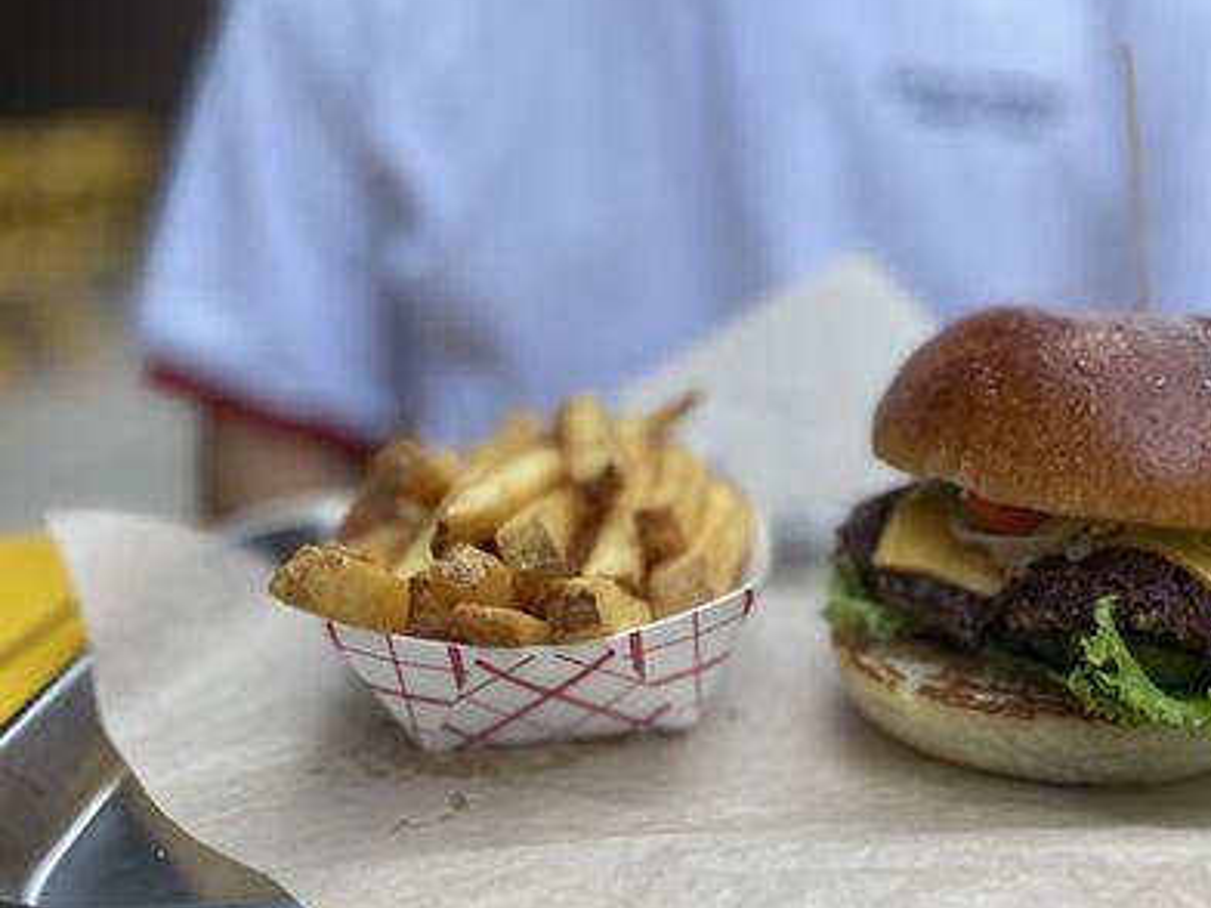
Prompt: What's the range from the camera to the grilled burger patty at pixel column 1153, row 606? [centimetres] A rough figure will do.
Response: 40

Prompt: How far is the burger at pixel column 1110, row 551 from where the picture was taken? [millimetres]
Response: 414

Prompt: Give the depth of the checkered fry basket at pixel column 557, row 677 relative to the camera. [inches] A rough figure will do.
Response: 16

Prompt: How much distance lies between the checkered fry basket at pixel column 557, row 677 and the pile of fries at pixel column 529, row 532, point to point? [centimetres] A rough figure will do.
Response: 3

